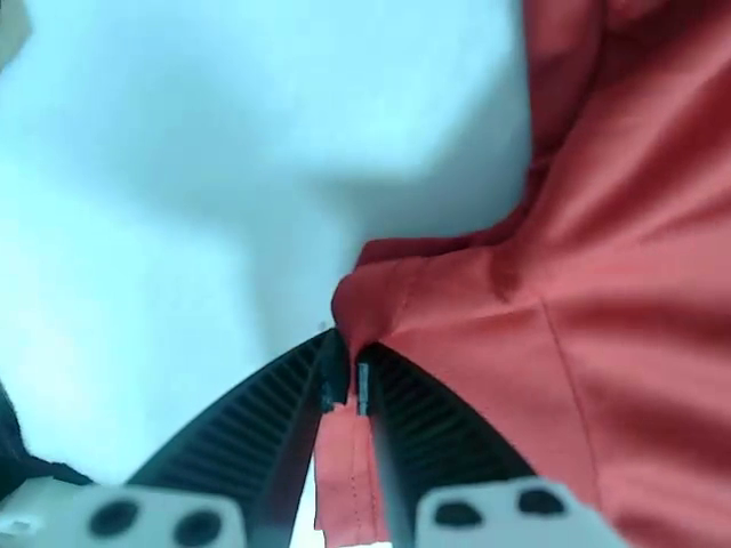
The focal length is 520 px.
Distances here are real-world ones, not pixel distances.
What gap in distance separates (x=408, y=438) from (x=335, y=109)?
0.275 feet

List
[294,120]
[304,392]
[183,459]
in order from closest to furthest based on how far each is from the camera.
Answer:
[183,459]
[304,392]
[294,120]

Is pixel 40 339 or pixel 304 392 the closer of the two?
pixel 304 392

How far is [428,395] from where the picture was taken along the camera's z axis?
107 mm

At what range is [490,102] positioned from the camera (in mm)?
134

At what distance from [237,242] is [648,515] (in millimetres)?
163

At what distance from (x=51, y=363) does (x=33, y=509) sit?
5.3cm

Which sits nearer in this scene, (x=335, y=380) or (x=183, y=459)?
(x=183, y=459)

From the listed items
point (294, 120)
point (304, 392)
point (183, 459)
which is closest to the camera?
point (183, 459)

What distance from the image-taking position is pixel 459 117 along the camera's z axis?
135 millimetres

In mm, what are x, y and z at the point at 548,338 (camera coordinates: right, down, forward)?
(55, 21, 150)

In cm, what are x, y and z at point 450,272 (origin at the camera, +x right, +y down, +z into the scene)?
(2.5, 0.1, 14.0)

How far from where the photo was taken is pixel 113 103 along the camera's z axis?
134 mm

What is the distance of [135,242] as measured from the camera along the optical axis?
14.9cm

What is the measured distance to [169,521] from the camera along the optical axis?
0.234ft

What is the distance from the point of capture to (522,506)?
76mm

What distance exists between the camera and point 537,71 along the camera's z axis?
12.7 centimetres

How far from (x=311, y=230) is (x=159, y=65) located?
56 millimetres

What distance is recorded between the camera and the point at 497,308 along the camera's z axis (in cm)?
14.4

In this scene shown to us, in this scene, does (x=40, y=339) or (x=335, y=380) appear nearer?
(x=335, y=380)

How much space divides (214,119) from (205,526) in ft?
0.325

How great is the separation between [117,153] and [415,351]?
99mm

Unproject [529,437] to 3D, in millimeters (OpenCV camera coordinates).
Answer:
(54, 54, 165)
